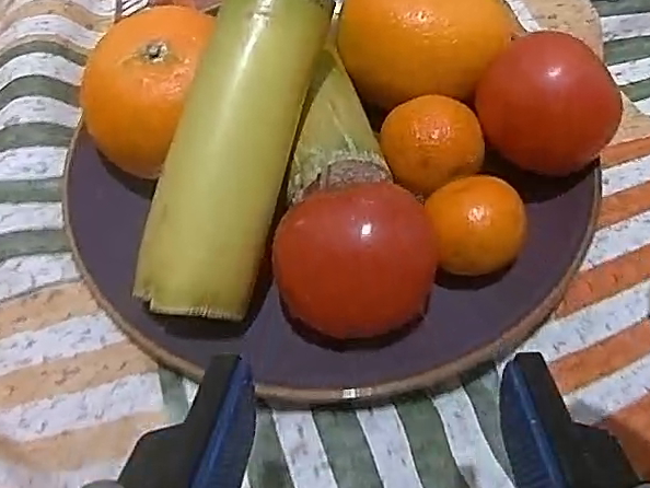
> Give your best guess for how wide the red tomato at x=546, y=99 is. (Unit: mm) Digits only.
47
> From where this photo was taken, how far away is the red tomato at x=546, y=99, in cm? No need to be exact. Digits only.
21
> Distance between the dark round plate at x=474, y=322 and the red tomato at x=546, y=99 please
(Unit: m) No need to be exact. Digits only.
0.07
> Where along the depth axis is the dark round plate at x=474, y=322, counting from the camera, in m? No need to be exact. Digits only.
0.20
